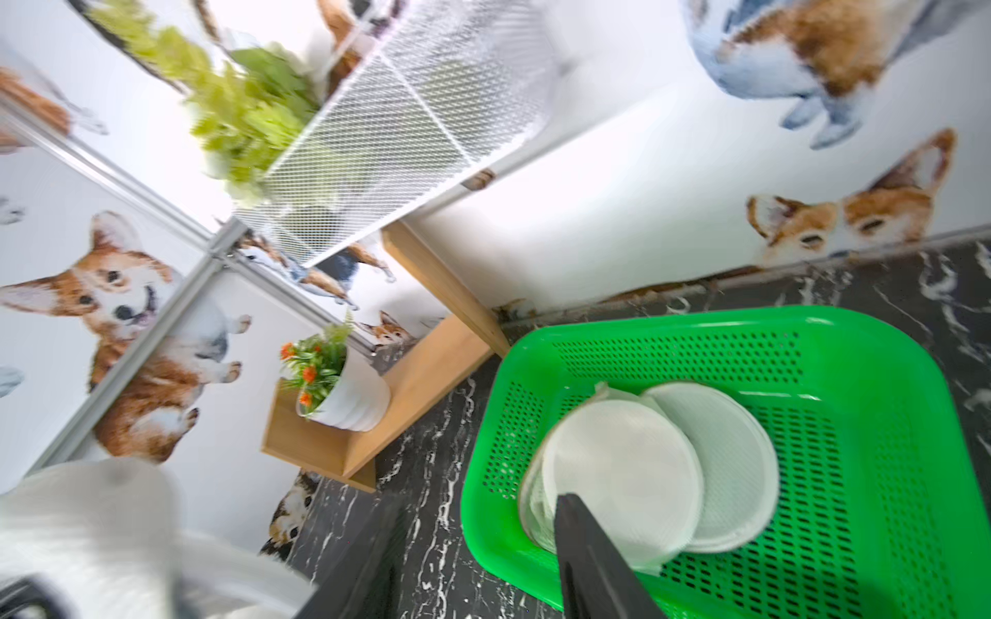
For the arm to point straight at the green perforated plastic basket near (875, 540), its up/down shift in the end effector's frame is 17.2 cm down.
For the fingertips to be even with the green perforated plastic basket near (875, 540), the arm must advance 10.3 cm.
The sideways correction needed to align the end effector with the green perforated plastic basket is 29.8 cm right.
